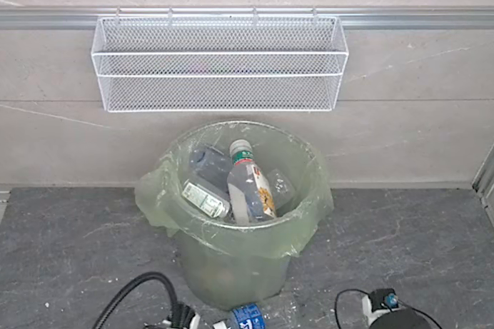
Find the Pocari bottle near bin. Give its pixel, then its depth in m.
(249, 322), 0.938 m
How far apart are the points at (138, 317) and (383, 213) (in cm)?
60.1
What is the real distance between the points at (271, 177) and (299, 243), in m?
0.139
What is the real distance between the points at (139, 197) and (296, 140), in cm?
29.3
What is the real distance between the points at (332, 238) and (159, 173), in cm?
45.3
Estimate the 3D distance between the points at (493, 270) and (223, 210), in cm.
61.1
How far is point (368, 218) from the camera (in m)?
1.178
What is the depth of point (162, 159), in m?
0.884
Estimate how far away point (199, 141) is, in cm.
94.4
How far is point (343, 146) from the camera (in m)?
1.179
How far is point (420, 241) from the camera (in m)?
1.135
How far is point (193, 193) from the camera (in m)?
0.915
